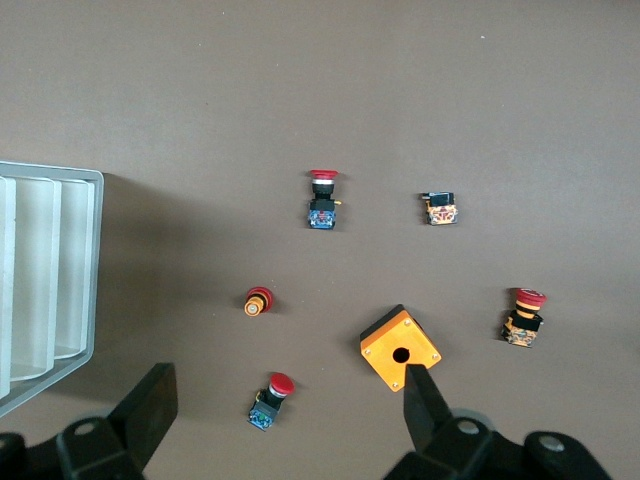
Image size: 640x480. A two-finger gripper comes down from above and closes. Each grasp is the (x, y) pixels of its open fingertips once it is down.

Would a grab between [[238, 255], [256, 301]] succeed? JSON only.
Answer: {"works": false, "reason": "finger_hits_object"}

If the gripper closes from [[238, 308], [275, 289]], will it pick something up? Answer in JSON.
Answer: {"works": true}

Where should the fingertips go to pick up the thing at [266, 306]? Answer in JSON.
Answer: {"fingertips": [[242, 313], [277, 290]]}

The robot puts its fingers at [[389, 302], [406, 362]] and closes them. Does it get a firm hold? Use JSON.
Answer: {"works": true}

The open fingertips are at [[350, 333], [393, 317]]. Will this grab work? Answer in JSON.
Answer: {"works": false, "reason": "finger_hits_object"}

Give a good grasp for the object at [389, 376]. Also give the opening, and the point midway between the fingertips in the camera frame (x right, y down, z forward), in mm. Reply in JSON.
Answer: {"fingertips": [[371, 315], [409, 365]], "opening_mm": 87, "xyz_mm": [92, 129, 521]}

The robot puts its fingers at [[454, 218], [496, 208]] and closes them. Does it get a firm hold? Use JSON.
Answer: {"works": false, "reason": "finger_hits_object"}

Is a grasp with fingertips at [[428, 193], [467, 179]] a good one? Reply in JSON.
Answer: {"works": false, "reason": "finger_hits_object"}

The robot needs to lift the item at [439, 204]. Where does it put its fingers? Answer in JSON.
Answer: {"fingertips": [[417, 211], [459, 203]]}

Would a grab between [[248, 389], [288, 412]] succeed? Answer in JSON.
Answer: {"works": true}

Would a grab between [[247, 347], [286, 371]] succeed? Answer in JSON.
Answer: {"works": false, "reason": "slips"}

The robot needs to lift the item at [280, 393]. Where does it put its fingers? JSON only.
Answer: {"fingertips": [[254, 386], [287, 406]]}

